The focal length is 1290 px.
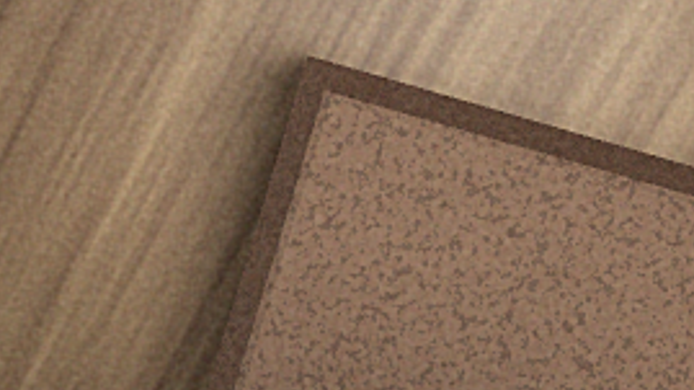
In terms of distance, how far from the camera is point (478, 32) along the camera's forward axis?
0.536 ft

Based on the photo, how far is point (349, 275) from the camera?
5.45 inches

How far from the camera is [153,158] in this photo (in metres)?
0.163

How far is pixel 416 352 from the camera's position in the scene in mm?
141
